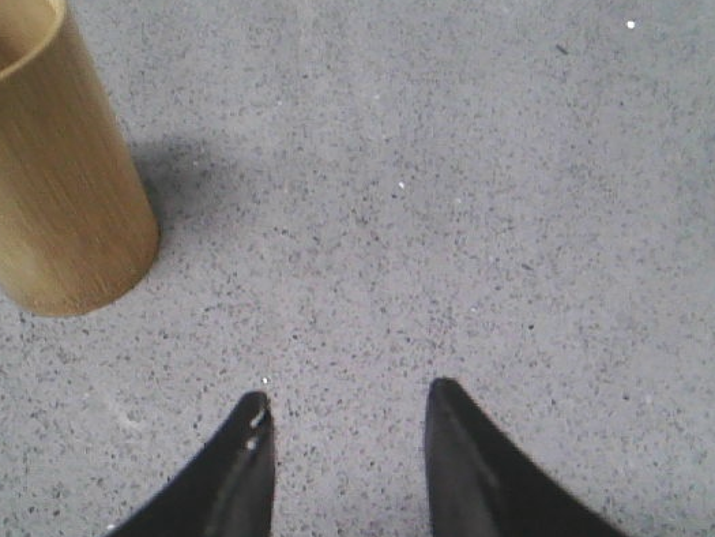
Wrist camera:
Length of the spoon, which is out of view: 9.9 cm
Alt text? Tan cylindrical container on a speckled grey surface
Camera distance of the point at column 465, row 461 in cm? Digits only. 8.7
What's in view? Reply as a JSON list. ["tan cylindrical container", "speckled grey surface", "dark gripper fingers"]
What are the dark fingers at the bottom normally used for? Gripping and picking up objects
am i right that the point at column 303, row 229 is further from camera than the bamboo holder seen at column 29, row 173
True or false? True
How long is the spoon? The spoon is 9.9 cm long.
